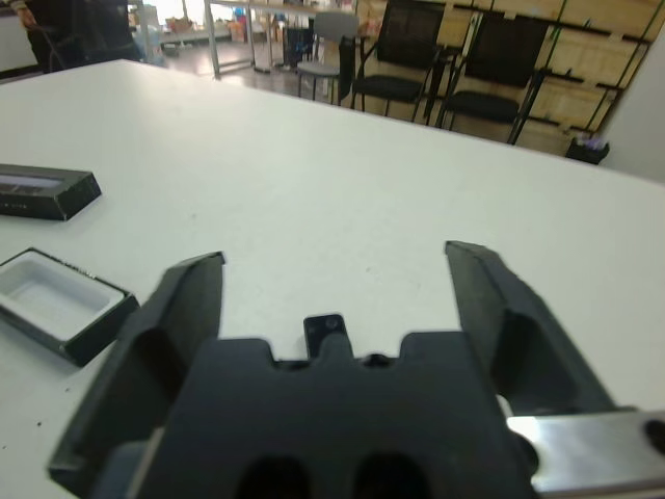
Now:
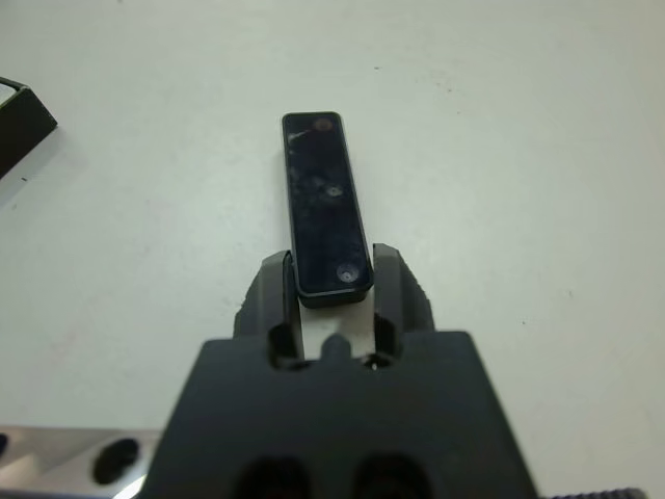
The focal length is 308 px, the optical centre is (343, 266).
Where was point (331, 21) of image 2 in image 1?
[337, 234]
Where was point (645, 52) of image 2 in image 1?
[572, 244]
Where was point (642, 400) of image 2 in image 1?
out of view
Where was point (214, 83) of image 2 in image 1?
[255, 283]
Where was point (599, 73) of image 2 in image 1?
[531, 267]
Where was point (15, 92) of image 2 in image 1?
[121, 298]
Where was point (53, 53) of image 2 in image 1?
[143, 255]
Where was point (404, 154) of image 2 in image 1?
[385, 338]
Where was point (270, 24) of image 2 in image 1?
[295, 237]
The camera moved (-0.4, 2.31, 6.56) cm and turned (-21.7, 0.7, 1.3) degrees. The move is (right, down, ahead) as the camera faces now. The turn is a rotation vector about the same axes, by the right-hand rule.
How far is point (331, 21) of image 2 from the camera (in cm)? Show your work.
In image 1: (337, 234)
Lens distortion: small
Without the rotation = (337, 234) rotated by (21.7, -0.7, -1.3) degrees = (330, 105)
Shift in y = 105 - 21 = 84 px
Pixels from centre = 105 - 266 = -161 px
Depth = (focal length * move down - pixels from centre * move ahead) / shift = (308 * 2.31 - (-161) * 6.56) / 84 = (711.48 - (-1056.16)) / 84 = 1767.64 / 84 = 21.0 cm
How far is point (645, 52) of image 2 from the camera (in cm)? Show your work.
In image 1: (572, 244)
Lens distortion: too large to triangulate
Estimated depth: about 23.6 cm
